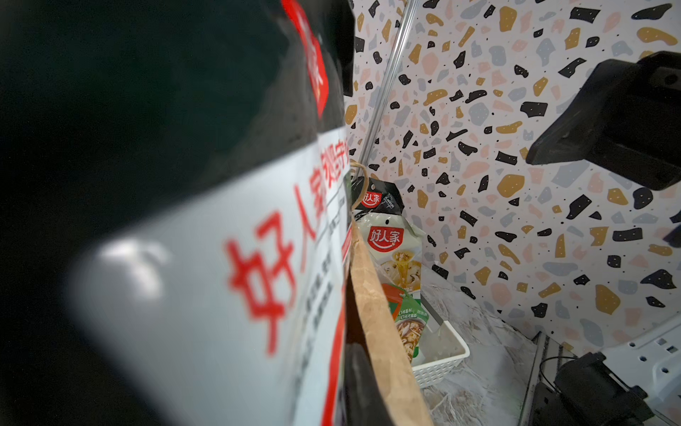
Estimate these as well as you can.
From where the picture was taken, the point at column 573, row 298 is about 23in away.
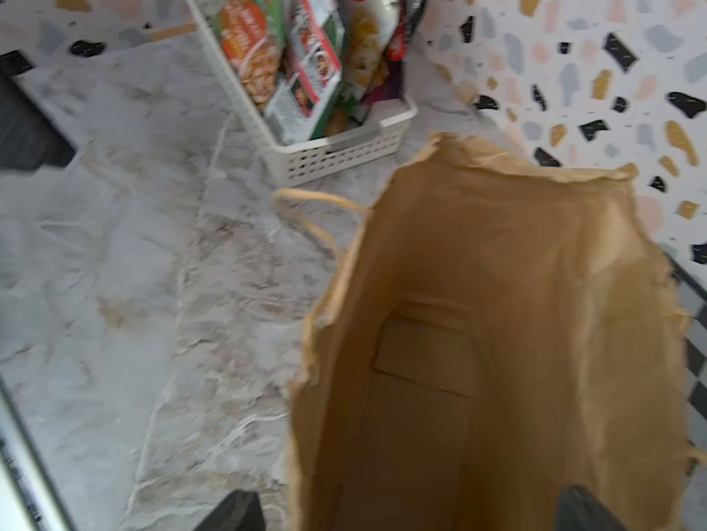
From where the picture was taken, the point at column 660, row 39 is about 19in away.
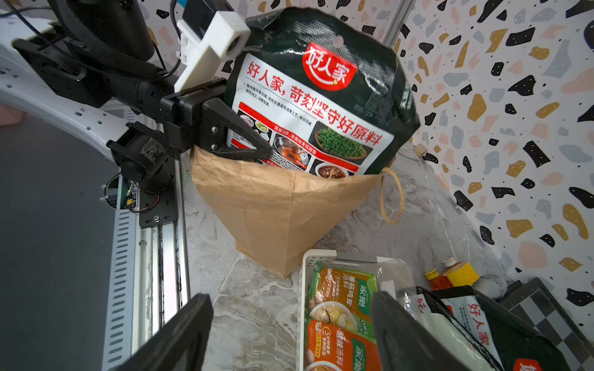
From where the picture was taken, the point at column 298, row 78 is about 8in away.
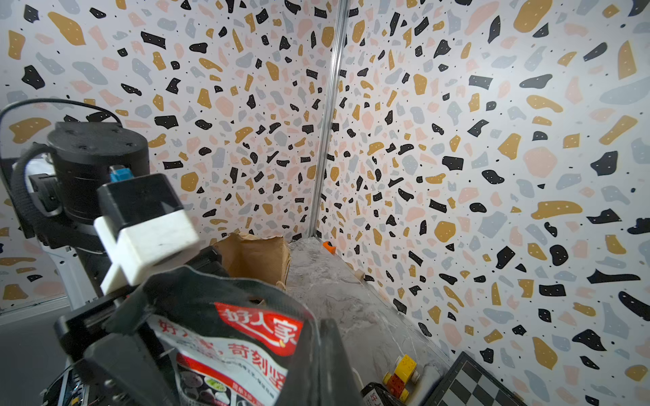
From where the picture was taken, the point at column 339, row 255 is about 41in away.
